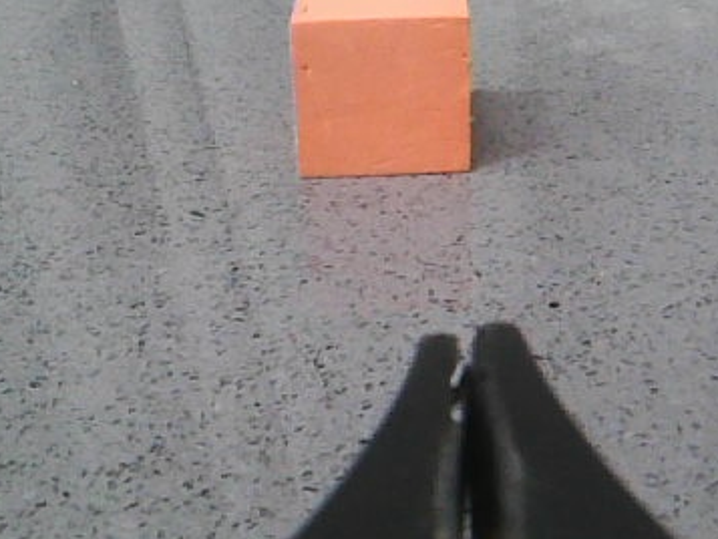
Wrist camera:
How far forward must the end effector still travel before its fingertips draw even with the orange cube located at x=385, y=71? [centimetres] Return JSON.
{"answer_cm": 22.5}
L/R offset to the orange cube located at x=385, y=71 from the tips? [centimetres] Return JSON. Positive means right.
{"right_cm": -3.2}
